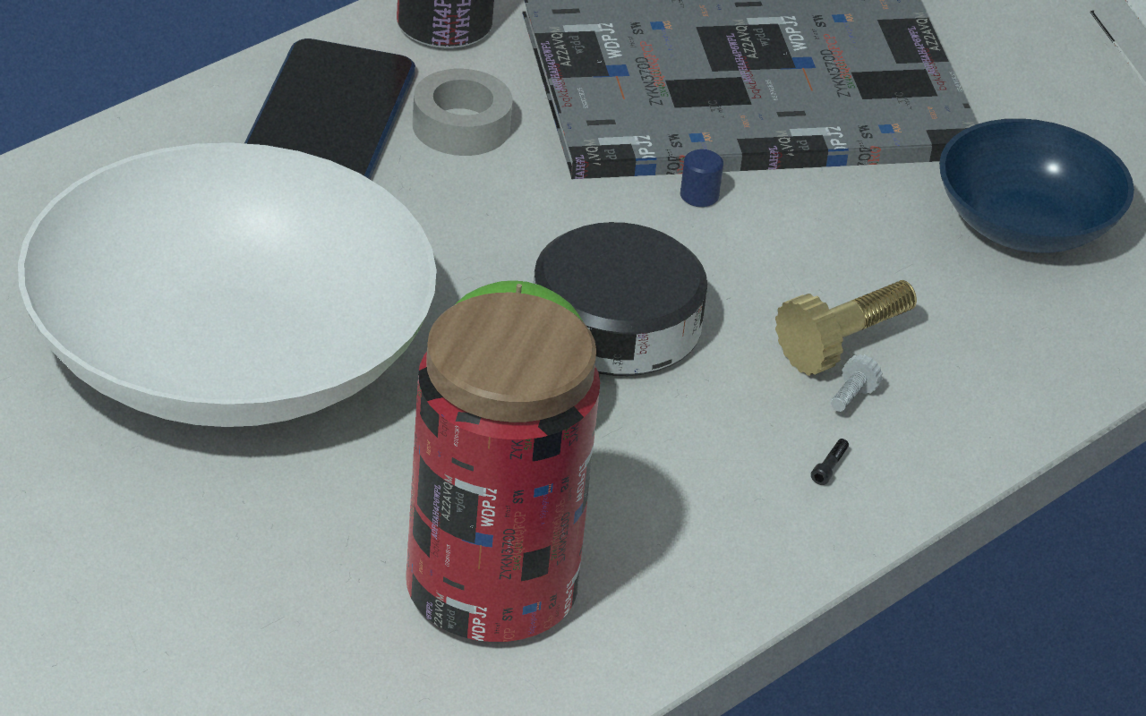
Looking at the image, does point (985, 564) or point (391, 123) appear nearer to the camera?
point (391, 123)

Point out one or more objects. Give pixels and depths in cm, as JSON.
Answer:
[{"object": "can", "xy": [628, 293], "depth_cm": 155.2}]

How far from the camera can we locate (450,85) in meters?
1.705

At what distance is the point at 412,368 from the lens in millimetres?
1551

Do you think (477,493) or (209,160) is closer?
(477,493)

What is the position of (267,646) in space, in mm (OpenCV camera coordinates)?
(-134, 126, 1401)

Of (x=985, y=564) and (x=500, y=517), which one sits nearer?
(x=500, y=517)

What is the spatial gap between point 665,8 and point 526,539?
1.652 ft

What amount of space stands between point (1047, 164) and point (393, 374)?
15.25 inches

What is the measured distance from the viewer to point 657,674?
4.613 ft

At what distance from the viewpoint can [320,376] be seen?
5.029 ft

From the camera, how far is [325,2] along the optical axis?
3.168m

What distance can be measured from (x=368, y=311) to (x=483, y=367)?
239mm

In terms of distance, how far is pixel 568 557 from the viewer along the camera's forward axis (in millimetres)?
1394

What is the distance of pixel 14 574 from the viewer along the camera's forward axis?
4.667ft

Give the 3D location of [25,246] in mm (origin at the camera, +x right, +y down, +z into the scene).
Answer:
(-260, -53, 1520)

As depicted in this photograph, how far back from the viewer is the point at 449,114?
1.680m

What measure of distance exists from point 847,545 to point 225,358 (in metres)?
0.312
